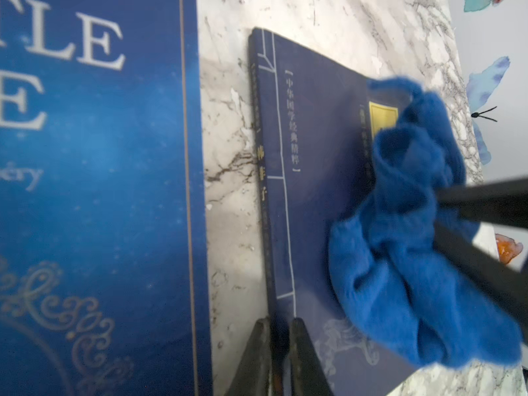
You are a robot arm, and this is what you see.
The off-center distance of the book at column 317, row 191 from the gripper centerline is 2.2 cm right.
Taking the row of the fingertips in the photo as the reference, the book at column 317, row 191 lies above it.
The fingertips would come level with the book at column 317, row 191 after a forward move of 3.8 cm.
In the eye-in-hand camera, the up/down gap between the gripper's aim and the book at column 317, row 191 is 4.2 cm up.
